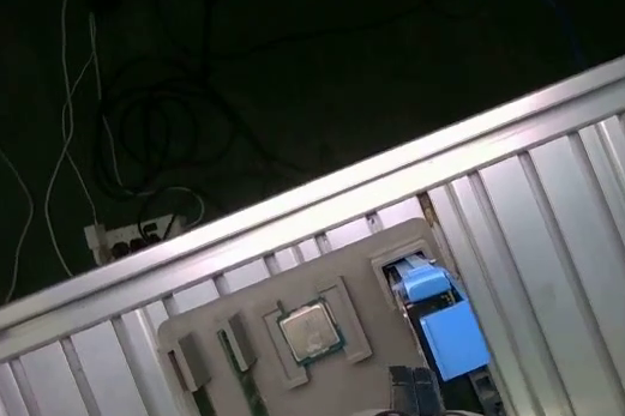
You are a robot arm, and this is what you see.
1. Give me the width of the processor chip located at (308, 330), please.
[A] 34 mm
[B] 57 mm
A
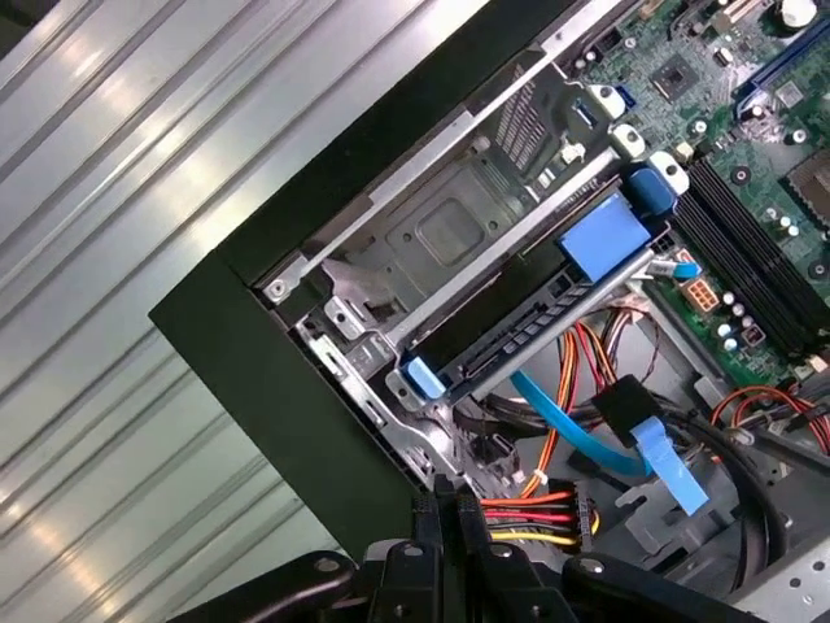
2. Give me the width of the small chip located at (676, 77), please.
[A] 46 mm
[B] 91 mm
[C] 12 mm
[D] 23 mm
D
